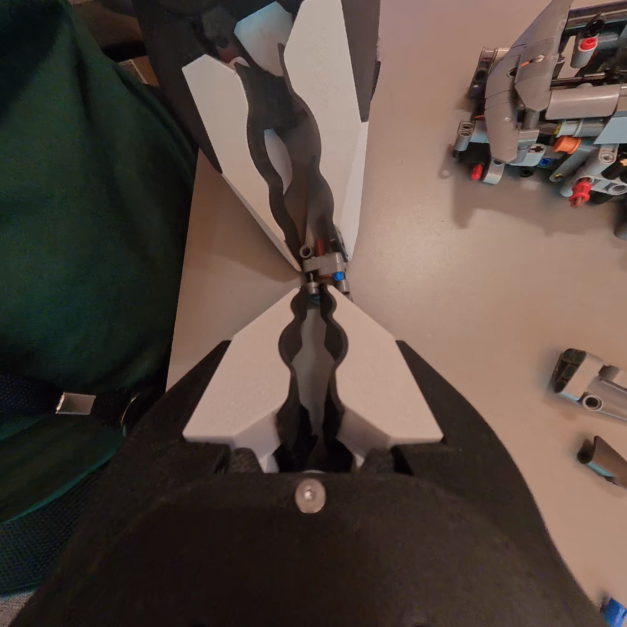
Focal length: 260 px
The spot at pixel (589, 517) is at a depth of 12 centimeters.
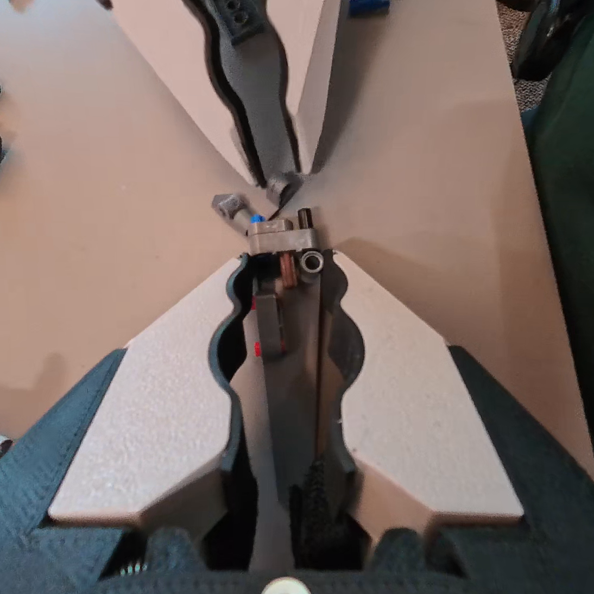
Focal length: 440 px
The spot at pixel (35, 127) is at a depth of 19 centimeters.
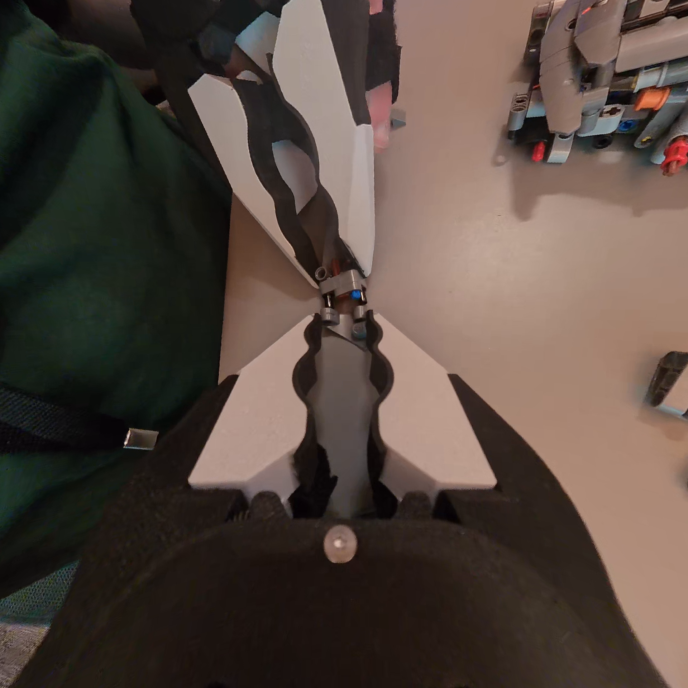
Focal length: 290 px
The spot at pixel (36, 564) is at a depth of 14 centimeters.
